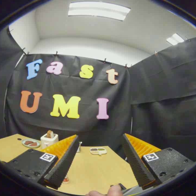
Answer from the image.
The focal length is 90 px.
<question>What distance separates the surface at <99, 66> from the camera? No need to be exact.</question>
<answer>The estimated depth of the surface at <99, 66> from the camera is 139 centimeters.</answer>
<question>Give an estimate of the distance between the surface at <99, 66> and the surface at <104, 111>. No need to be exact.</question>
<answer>The surface at <99, 66> and the surface at <104, 111> sit about 85 centimeters from each other.</answer>
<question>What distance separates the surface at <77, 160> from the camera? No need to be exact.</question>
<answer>From the viewpoint of this photo, the surface at <77, 160> is 51 centimeters away.</answer>
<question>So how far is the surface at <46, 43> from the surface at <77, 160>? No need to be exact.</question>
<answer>The distance from the surface at <46, 43> to the surface at <77, 160> is 291 centimeters.</answer>
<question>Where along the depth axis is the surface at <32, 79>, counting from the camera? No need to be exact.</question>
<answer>In this image, the depth of the surface at <32, 79> is roughly 105 centimeters.</answer>
